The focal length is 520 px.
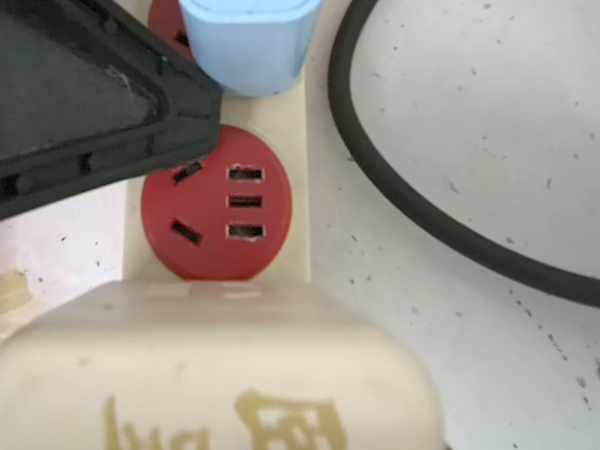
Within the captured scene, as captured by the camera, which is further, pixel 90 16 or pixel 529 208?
pixel 529 208

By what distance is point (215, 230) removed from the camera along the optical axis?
0.419 ft

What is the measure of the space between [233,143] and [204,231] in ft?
0.071

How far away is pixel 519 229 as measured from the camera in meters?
0.175

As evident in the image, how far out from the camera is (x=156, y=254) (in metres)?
0.127

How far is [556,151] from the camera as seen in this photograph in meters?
0.175

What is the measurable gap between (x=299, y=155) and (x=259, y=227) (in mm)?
20

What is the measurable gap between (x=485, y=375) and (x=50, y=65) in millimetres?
147

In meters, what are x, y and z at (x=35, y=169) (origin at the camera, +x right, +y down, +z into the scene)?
(-0.049, -0.009, 0.089)

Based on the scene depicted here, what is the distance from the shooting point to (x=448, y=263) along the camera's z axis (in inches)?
6.88

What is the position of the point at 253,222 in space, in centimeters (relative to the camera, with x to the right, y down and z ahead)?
(-1.2, -0.1, 12.9)

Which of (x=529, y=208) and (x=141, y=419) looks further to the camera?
(x=529, y=208)

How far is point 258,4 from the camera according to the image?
0.297 feet

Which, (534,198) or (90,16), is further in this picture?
(534,198)

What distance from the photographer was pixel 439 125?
0.173 metres

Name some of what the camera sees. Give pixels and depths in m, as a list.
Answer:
- cream adapter plug (202, 417): 0.062 m
- empty red socket (218, 204): 0.128 m

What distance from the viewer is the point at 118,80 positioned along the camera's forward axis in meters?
0.101

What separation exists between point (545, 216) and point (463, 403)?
57 millimetres
